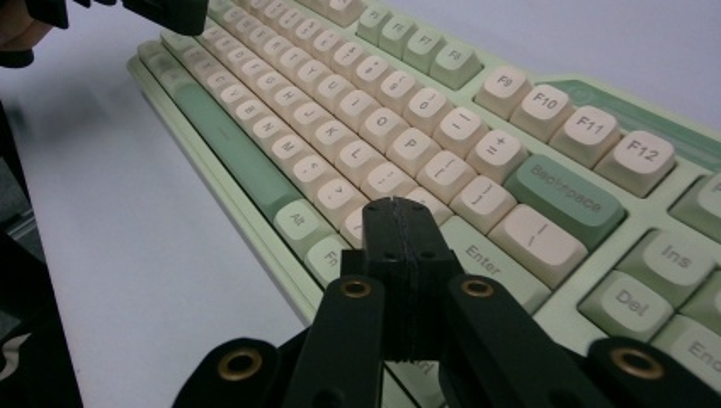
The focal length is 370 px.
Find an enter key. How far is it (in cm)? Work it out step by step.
Pixel: (485, 252)
Endpoints: (441, 225), (540, 305)
Size in the image = sqrt((540 - 441)^2 + (305 - 225)^2) = 127 px
Physical size: about 4.1 cm
Depth = focal length * physical size / size in the image = 370 * 4.1 / 127 = 11.9 cm
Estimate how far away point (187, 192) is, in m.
0.208
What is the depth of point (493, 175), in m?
0.140
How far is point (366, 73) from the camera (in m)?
0.180
